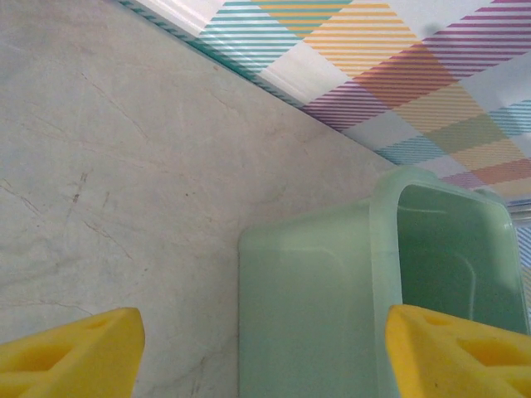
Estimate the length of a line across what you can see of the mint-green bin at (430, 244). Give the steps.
Actual size ≈ 28.9 cm
Edge pixels: (240, 282), (521, 282)
Size in the image = 521 − 240 = 281 px
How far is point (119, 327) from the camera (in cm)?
8.0
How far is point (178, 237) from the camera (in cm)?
31.3
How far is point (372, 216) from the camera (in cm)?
19.9
